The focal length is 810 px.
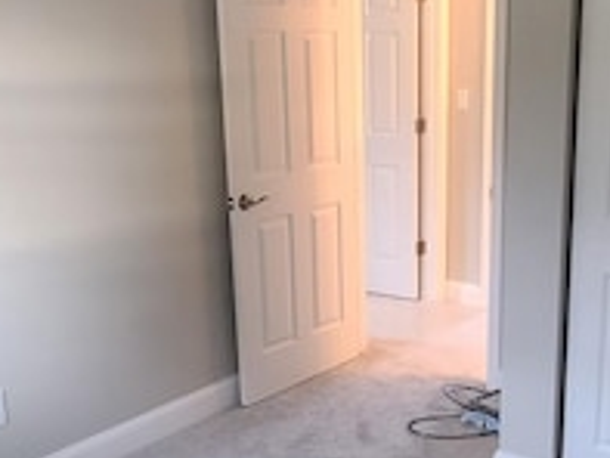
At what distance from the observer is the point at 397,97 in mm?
4754

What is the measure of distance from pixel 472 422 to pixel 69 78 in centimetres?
204

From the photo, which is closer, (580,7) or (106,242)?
(580,7)

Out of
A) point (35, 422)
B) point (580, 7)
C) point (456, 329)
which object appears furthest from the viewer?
point (456, 329)

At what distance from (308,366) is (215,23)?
160cm

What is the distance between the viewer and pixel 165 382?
3.30 m

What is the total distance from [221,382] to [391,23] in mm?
2332

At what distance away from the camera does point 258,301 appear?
3.52 m

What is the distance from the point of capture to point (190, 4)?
317cm

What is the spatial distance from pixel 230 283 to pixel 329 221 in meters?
0.58

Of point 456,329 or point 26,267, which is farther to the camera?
point 456,329

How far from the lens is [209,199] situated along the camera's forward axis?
11.0 ft

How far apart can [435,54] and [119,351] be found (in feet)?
8.51

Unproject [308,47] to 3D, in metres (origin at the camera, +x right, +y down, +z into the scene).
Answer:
(0.02, -0.77, 3.51)

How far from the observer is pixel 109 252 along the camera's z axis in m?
3.02

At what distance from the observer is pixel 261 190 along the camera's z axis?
3452 millimetres

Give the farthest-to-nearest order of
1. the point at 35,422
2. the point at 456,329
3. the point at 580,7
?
the point at 456,329, the point at 35,422, the point at 580,7

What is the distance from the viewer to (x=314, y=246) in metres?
3.72

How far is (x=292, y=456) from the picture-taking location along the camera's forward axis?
10.1 feet

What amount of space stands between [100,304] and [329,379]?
4.13 ft

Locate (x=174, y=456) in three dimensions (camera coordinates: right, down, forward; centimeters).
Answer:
(-49, 87, 312)

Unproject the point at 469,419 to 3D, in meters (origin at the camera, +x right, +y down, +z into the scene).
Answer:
(0.69, 0.79, 3.34)

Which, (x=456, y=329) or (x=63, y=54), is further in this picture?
(x=456, y=329)
